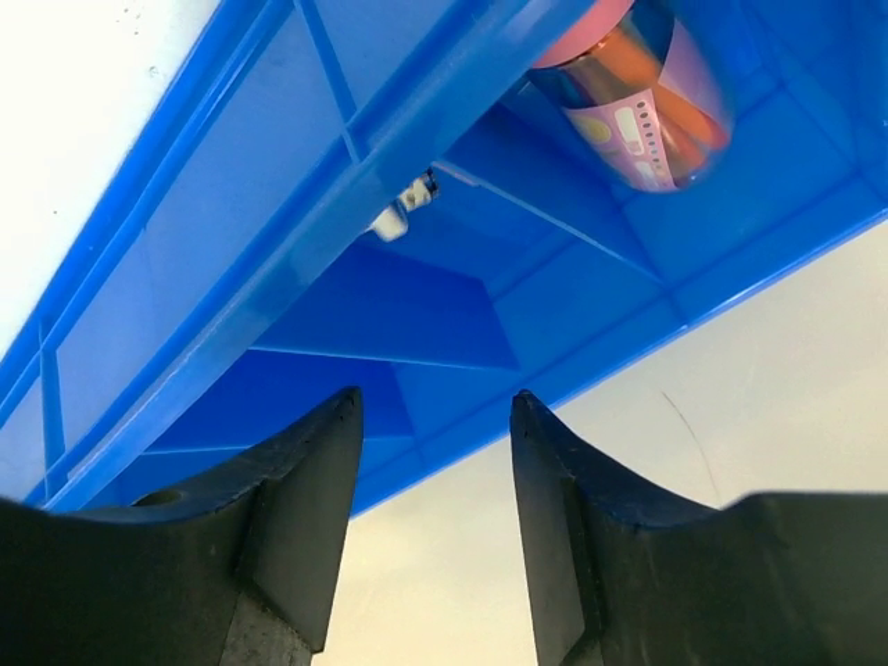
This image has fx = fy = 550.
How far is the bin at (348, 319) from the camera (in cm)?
20.0
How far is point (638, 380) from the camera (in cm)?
33.4
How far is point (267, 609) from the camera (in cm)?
7.6
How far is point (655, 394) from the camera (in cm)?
32.7
